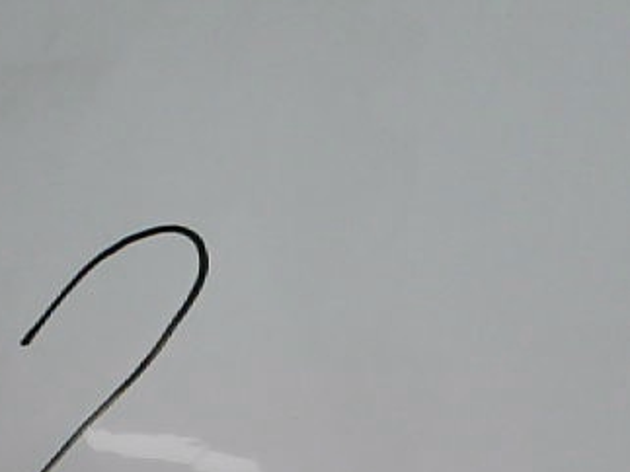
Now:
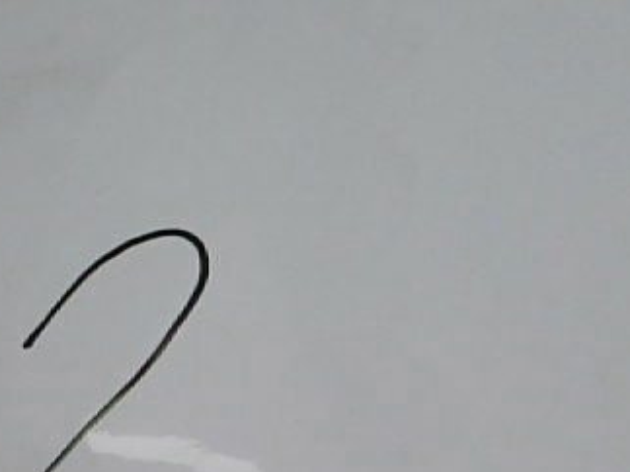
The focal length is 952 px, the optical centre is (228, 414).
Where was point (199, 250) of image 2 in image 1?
[199, 247]
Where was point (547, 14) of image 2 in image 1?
[548, 8]
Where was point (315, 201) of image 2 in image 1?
[314, 197]
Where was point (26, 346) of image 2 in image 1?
[24, 343]
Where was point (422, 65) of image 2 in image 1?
[422, 60]
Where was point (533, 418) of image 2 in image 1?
[534, 415]
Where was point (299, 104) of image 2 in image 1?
[299, 99]
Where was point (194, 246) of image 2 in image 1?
[193, 243]
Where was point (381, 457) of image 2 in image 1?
[381, 454]
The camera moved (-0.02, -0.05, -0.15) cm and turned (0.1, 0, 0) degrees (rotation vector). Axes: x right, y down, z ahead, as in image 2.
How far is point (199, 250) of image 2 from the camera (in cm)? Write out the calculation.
Same point in image 1: (199, 247)
Lens distortion: small
Without the rotation = (199, 247) rotated by (-0.1, 0, 0) degrees = (199, 249)
Disparity in y = 249 − 250 = -1 px, too small to triangulate
Depth by eye ≈ 31.0 cm
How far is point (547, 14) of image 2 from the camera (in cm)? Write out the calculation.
Same point in image 1: (548, 8)
Lens distortion: small
Without the rotation = (548, 8) rotated by (-0.1, 0, 0) degrees = (548, 10)
Disparity in y = 10 − 14 = -4 px, too small to triangulate
Depth by eye ≈ 27.8 cm
